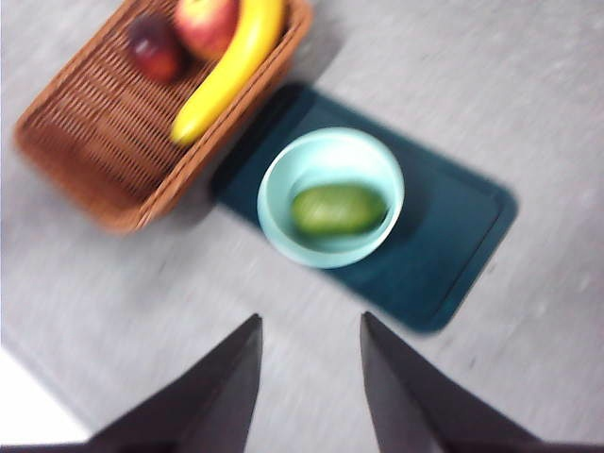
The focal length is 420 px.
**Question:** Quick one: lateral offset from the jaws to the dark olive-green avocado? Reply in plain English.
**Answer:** Taken left-right from the claw, the dark olive-green avocado is located 1.8cm right.

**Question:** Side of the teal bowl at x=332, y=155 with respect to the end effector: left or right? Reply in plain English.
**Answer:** With the gripper as reference, the teal bowl sits to the right.

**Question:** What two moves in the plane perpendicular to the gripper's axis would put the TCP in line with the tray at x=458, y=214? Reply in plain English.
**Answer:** The alignment correction needed for the tray at x=458, y=214 in the gripper frame is 13.7cm right and 6.1cm down.

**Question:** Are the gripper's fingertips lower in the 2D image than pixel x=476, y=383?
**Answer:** No.

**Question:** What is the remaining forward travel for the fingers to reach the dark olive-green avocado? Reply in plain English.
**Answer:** The forward offset of the dark olive-green avocado from the gripper's fingertips along the gripper's pointing direction is 23.4cm.

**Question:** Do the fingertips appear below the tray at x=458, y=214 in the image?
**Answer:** Yes.

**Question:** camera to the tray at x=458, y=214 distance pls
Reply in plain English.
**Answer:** The tray at x=458, y=214 lies at roughly 39.4cm from the camera.

